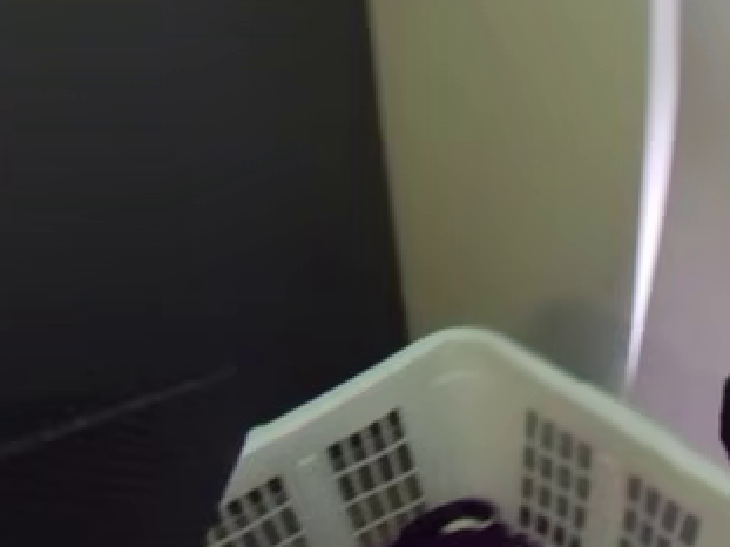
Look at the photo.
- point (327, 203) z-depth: 131.7 centimetres
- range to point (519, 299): 117.0 centimetres
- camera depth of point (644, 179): 85.3 centimetres
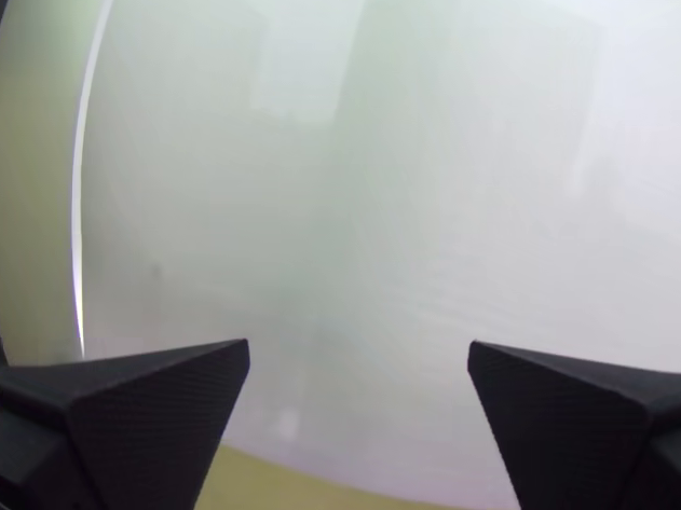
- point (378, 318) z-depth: 50.8 centimetres
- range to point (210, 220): 52.1 centimetres
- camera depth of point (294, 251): 50.7 centimetres
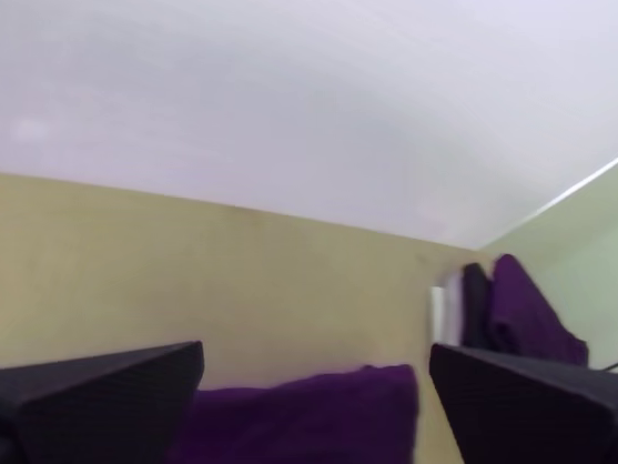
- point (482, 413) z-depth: 7.5 centimetres
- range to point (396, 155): 59.5 centimetres
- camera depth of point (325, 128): 50.0 centimetres
